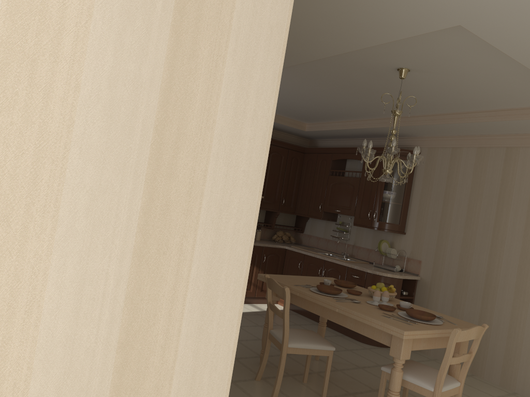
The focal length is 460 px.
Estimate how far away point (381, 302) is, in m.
3.485
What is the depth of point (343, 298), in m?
3.447
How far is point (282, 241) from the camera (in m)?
6.954
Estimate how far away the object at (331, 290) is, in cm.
358.8
